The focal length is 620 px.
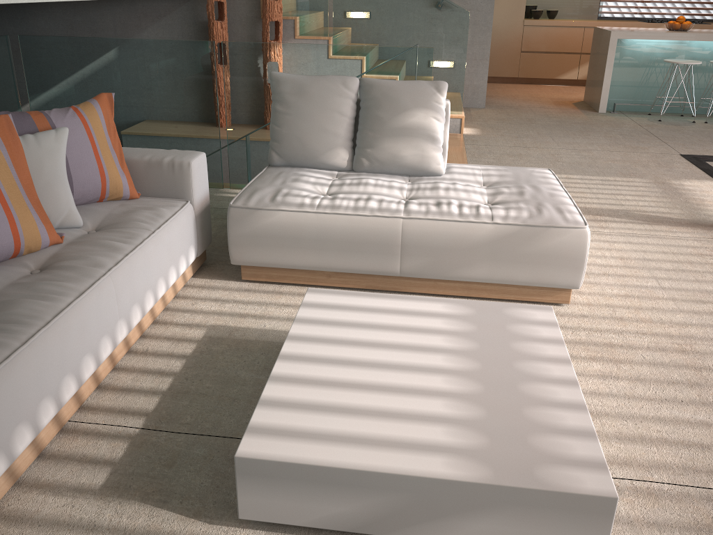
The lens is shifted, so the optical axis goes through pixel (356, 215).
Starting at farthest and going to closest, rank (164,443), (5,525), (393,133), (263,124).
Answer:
(263,124)
(393,133)
(164,443)
(5,525)

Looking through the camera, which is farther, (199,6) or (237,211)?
(199,6)

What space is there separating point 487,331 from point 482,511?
27.3 inches

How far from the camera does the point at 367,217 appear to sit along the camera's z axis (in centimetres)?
268

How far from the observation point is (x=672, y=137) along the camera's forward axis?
593 cm

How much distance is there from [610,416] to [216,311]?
159 cm

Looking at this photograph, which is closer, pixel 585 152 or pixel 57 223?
pixel 57 223

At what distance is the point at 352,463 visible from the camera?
1.48 meters

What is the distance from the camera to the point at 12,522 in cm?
160

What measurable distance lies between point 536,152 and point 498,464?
4.15m

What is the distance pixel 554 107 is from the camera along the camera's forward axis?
7313 millimetres

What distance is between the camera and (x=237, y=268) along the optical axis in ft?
10.00

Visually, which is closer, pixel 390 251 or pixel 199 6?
pixel 390 251

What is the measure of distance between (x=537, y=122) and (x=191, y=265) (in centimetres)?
462

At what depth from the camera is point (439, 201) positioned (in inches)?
110

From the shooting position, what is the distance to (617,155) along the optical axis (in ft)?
17.2

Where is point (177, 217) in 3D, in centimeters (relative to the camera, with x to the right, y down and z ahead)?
(-77, 1, 264)

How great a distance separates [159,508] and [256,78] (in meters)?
2.82

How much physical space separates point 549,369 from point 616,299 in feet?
3.71

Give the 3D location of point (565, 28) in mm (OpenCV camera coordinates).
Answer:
(2953, -2647, 8684)

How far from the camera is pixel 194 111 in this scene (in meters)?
4.06

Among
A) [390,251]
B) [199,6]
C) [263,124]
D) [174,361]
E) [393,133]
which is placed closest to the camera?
[174,361]

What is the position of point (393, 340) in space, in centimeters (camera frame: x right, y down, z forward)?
(12, 40, 199)
